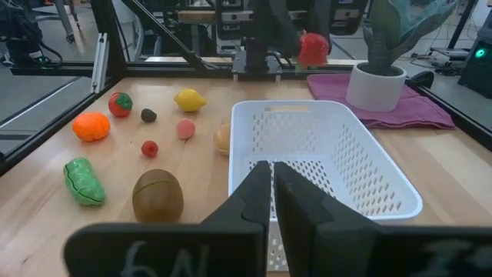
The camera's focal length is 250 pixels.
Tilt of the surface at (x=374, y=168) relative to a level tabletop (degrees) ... 86
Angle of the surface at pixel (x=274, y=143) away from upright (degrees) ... 8
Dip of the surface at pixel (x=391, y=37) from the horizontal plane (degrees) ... 77
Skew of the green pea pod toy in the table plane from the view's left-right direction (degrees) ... 49
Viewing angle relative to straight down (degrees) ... 57
